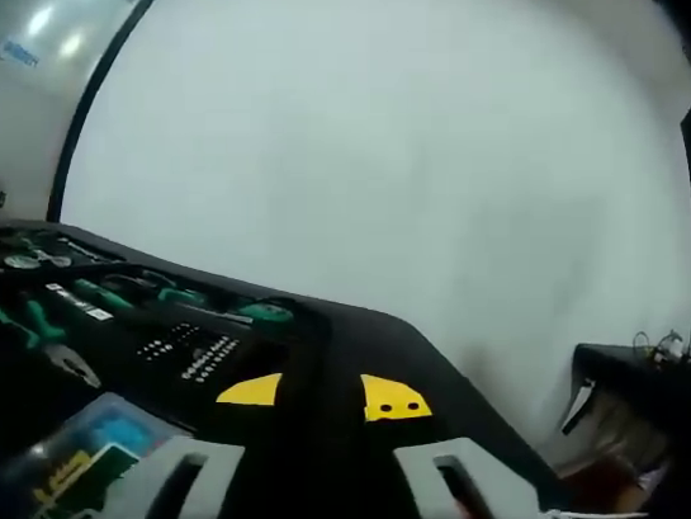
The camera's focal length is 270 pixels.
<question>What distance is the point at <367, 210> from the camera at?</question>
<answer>594 mm</answer>
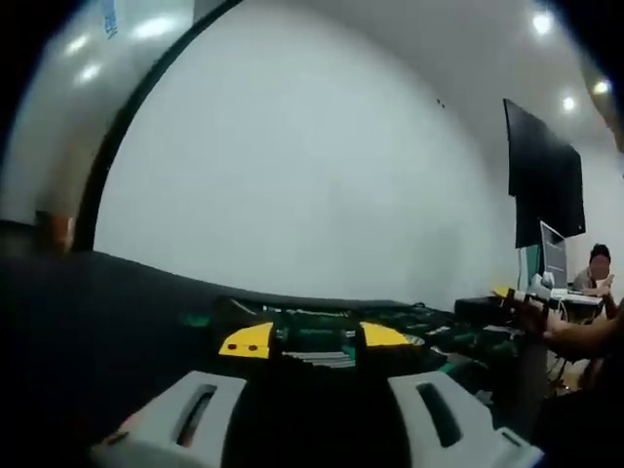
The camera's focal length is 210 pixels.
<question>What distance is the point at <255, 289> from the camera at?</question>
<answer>610 mm</answer>
